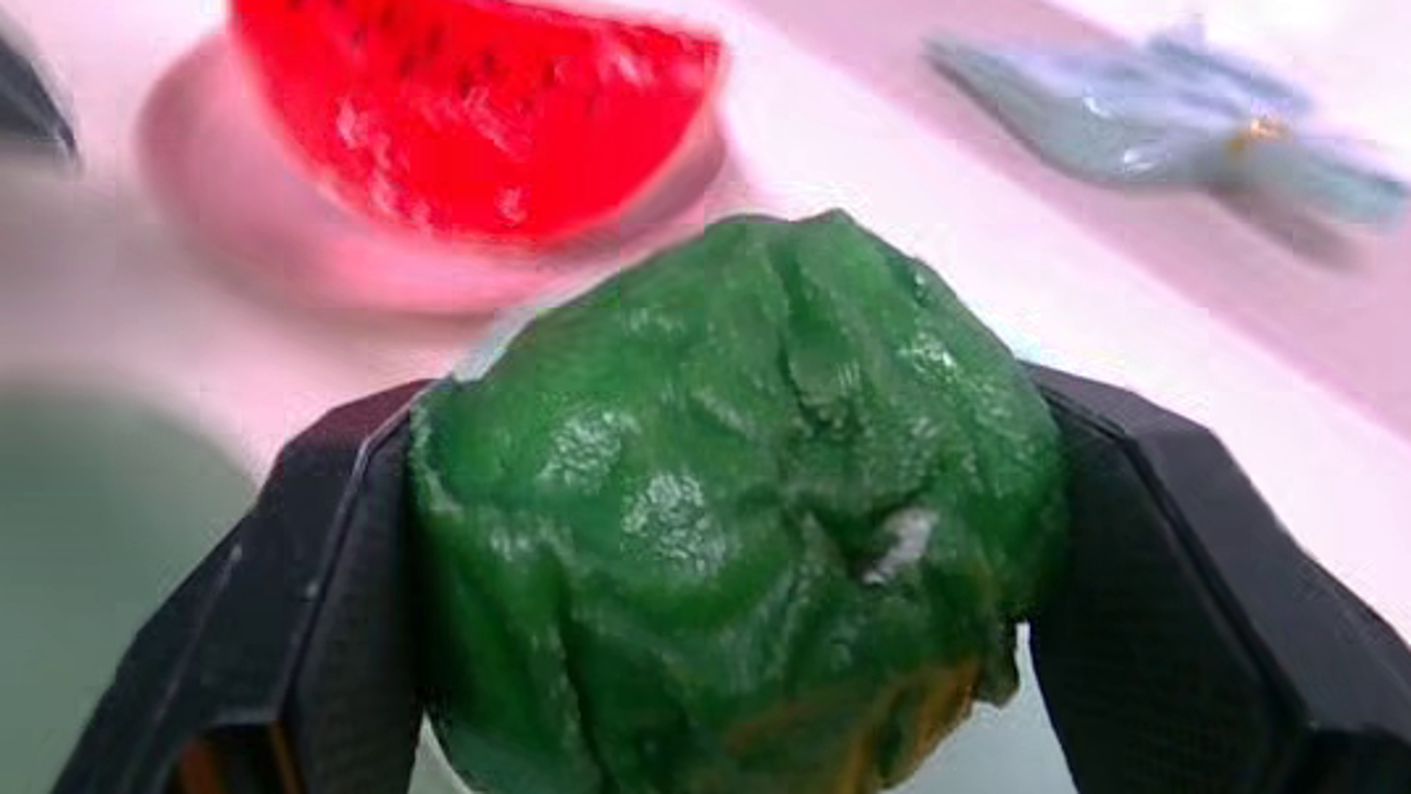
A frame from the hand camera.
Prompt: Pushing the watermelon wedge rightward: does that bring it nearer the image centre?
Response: yes

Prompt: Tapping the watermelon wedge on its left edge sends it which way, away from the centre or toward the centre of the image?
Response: toward the centre

